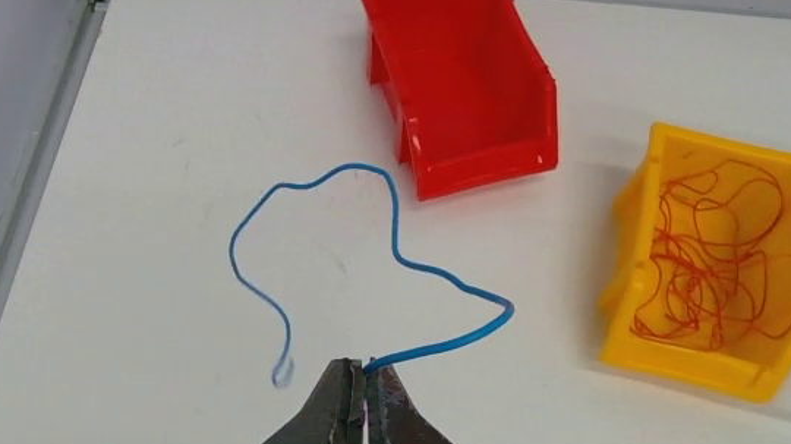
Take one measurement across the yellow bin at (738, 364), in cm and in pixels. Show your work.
Actual size ≈ 18.2 cm
Edge pixels: (688, 383), (743, 144)
Size in the image = √((743 − 688)² + (383 − 144)²) = 245 px
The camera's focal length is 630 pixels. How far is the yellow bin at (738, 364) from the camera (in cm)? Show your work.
Depth = focal length × actual size ÷ size in the image = 630 × 18.2 ÷ 245 = 46.8 cm
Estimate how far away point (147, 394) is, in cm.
47.8
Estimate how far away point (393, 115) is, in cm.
54.3
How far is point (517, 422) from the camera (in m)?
0.463
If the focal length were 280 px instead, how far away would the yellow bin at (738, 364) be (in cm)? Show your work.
Depth = focal length × actual size ÷ size in the image = 280 × 18.2 ÷ 245 = 20.8 cm
